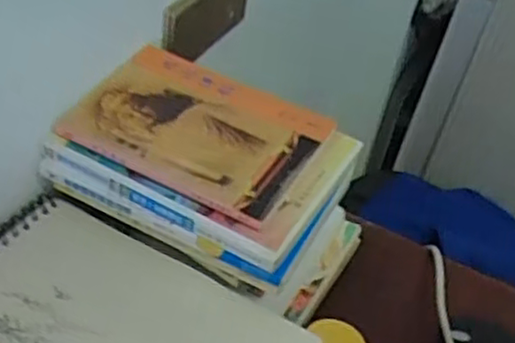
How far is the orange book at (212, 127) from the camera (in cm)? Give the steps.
Edges: (53, 130), (336, 125)
Physical size ≈ 25.4 cm
Size in pixels = √((336 - 53)² + (130 - 125)²) = 283 px
Focal length ≈ 700 px
Distance from the camera = focal length · physical size / size in pixels = 700 · 25.4 / 283 = 62.8 cm
